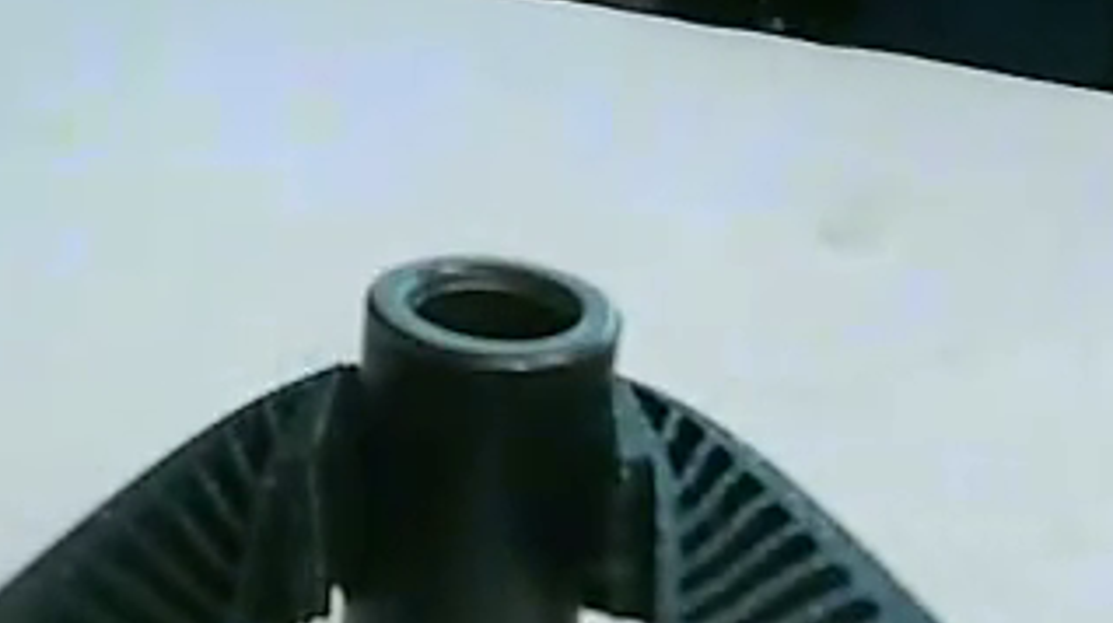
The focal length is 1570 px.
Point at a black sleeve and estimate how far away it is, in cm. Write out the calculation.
Position in the image: (477, 621)
Opposite edges: (332, 511), (618, 528)
Size in pixels = sqrt((618 - 332)**2 + (528 - 511)**2) = 287 px
Actual size ~ 2.2 cm
Distance = focal length * actual size / size in pixels = 1570 * 2.2 / 287 = 12.0 cm
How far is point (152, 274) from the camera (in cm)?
40.9
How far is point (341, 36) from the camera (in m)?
0.533
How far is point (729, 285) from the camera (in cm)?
39.4
